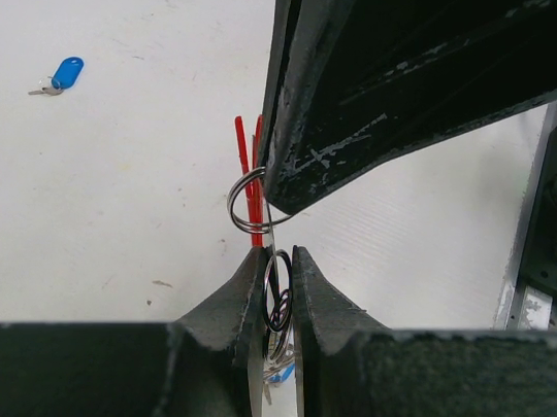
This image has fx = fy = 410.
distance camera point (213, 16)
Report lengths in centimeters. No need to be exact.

48 cm

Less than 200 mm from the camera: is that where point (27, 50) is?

No

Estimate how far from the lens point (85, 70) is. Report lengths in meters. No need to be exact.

0.42 m

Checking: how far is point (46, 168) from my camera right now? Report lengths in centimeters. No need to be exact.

35 cm

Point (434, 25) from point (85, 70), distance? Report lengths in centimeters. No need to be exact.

44 cm

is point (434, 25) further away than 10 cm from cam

No

